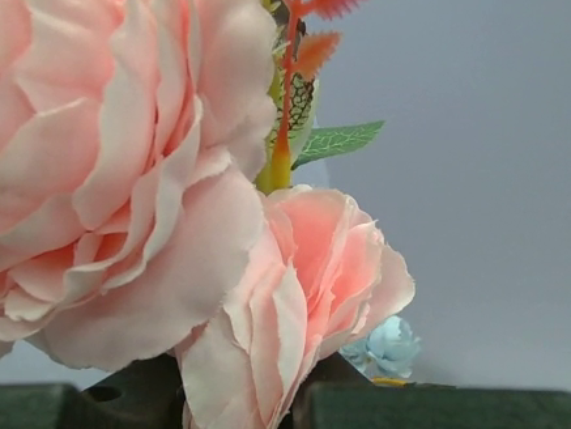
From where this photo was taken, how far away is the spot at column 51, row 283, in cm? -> 7.3 centimeters
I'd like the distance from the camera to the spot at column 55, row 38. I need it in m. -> 0.069 meters
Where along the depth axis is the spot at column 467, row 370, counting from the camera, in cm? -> 90.4 centimeters
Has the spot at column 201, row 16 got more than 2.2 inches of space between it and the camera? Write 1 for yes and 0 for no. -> 1
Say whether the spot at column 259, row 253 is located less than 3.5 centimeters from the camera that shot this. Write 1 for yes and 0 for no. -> 0
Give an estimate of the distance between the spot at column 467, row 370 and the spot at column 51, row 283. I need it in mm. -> 943 millimeters
